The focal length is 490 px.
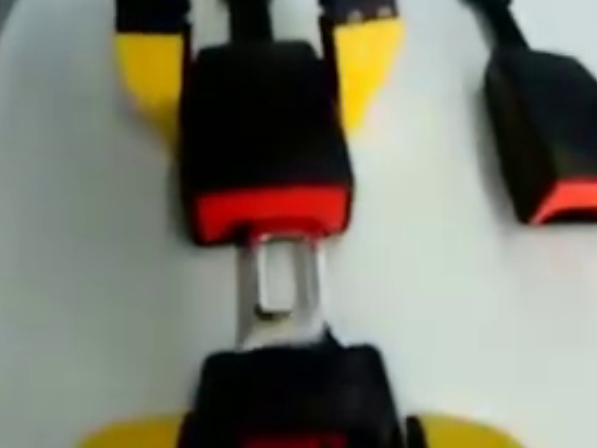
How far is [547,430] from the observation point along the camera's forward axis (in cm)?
12.9

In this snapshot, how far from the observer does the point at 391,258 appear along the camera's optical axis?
0.507 ft

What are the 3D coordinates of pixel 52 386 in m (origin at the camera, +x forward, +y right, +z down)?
(0.129, -0.073, 0.050)

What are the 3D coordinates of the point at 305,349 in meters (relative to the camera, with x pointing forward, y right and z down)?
(0.126, 0.002, 0.033)

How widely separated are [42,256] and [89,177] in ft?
0.11

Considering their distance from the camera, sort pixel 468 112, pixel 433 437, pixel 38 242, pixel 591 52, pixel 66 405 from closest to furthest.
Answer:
pixel 433 437, pixel 66 405, pixel 38 242, pixel 468 112, pixel 591 52

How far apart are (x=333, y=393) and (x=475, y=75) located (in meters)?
0.15

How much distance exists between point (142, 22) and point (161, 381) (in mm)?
105

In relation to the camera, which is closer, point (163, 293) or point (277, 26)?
point (163, 293)

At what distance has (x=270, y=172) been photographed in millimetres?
135

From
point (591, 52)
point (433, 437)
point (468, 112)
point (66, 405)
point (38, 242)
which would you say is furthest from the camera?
point (591, 52)

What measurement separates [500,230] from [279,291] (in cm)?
8.0

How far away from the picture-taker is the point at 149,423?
0.325ft

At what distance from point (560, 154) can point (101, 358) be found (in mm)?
156

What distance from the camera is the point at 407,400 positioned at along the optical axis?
0.437 ft

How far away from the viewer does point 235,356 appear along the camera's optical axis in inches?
4.88

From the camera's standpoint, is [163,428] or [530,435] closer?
[163,428]

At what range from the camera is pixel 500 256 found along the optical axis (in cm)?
15.7

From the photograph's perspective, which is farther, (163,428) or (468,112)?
(468,112)

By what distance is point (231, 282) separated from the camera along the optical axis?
149 millimetres

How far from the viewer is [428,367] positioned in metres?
0.14

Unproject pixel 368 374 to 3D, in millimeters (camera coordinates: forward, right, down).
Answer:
(119, 18, 38)

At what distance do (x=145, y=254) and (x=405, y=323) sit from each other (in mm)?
84
